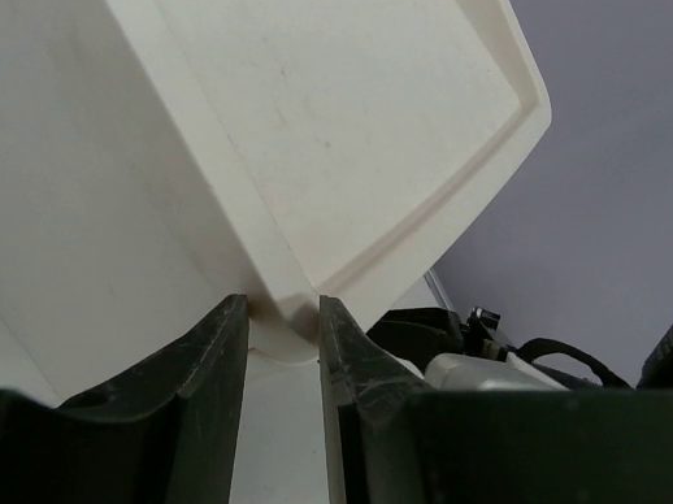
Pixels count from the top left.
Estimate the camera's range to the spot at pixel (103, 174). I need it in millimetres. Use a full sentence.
Seen from the camera, the spot at pixel (103, 174) lies at a depth of 166mm.
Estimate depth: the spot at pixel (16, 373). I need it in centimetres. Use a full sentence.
From the viewpoint of this photo, the spot at pixel (16, 373) is 30.5cm away.
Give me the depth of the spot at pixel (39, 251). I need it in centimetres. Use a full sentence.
In camera coordinates, the spot at pixel (39, 251) has a depth of 22.5cm.
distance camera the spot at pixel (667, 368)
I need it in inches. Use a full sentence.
From the lens, the spot at pixel (667, 368) is about 8.3in away.
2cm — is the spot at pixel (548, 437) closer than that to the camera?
no
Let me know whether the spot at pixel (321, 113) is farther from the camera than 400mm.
no
